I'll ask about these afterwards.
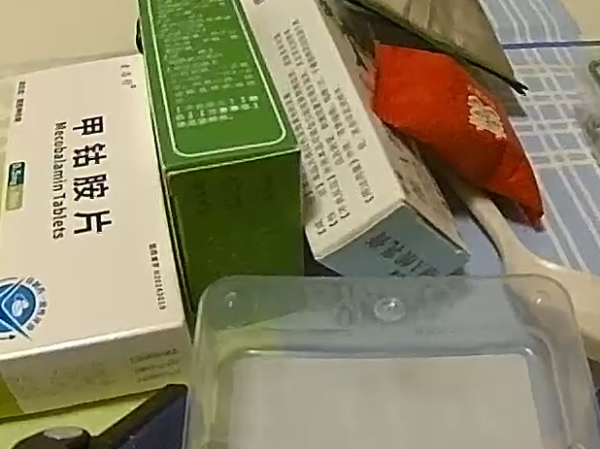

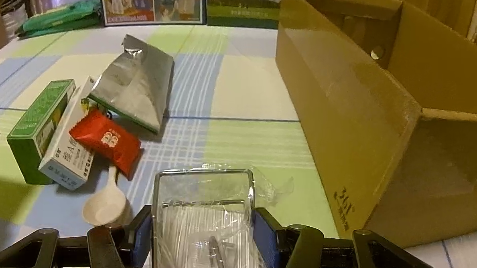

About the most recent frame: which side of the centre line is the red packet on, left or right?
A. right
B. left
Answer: B
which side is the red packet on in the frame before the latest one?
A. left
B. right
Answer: B
